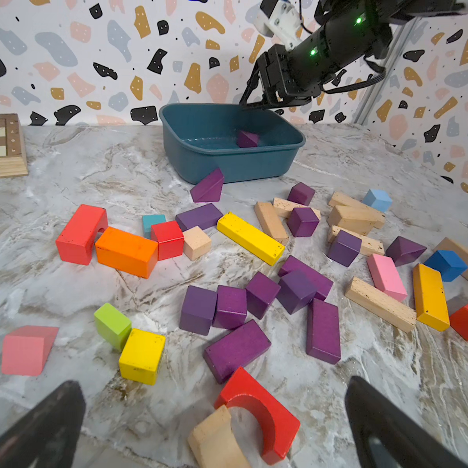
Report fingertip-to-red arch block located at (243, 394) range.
Approximately 11.7 cm
